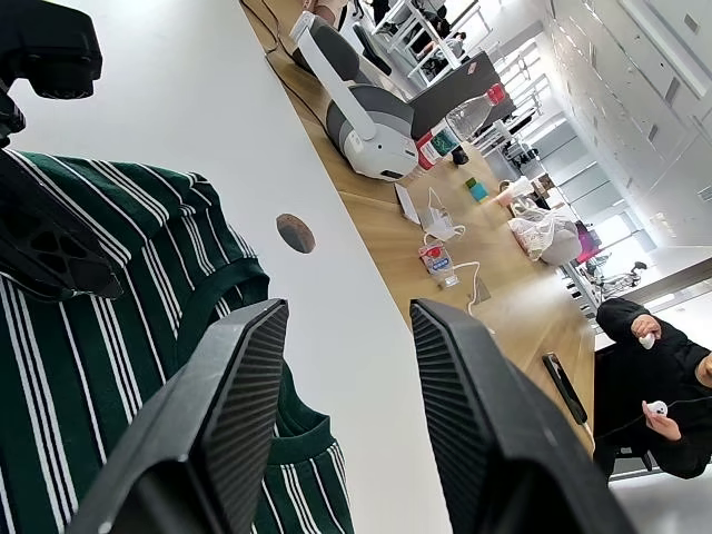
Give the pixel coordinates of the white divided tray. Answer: I can't see the white divided tray here.
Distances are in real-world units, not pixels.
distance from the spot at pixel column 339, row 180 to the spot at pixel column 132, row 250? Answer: Somewhere around 332mm.
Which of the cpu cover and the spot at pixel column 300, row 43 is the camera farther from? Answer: I don't see any cpu cover in this image.
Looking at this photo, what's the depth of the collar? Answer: That's 238mm.
